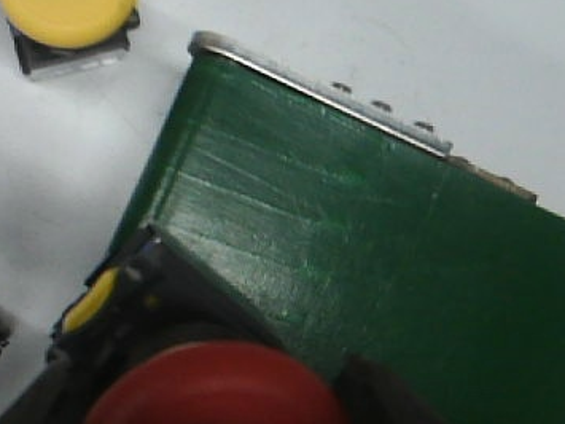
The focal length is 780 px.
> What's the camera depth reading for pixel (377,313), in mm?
232 millimetres
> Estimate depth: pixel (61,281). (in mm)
276 millimetres
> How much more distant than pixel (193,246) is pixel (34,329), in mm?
55 millimetres
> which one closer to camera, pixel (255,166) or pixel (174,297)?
pixel (174,297)
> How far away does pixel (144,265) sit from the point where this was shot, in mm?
136 millimetres
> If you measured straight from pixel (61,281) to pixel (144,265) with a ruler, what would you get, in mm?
151 millimetres
